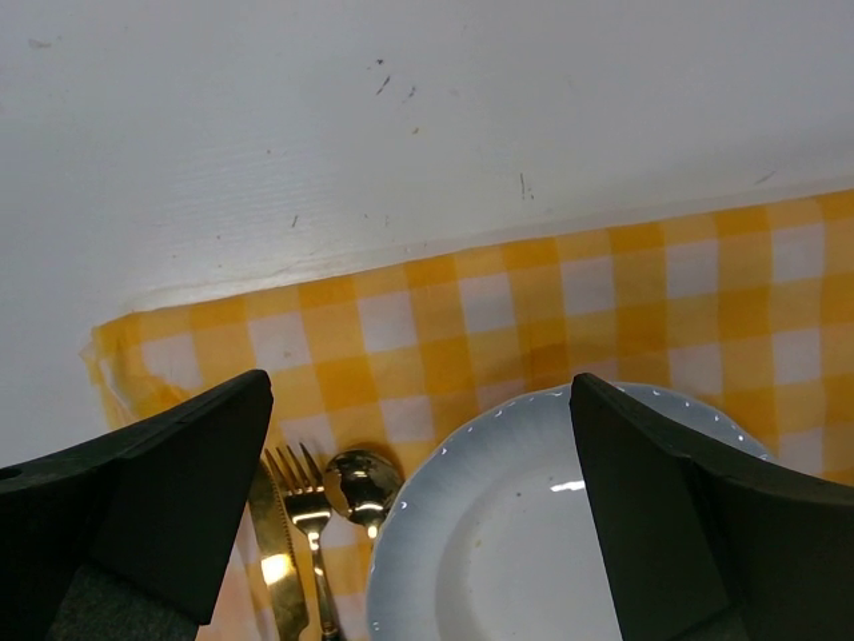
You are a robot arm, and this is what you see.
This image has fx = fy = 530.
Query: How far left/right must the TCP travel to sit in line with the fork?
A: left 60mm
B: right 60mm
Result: A
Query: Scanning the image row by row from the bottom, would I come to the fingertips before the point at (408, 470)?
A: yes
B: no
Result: B
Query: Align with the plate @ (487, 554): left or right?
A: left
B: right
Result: B
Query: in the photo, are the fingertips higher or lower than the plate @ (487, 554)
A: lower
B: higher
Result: B
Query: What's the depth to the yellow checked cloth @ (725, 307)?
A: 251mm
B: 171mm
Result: A
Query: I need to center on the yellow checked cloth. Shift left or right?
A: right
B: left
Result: A
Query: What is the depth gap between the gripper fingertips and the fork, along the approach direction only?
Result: 15mm
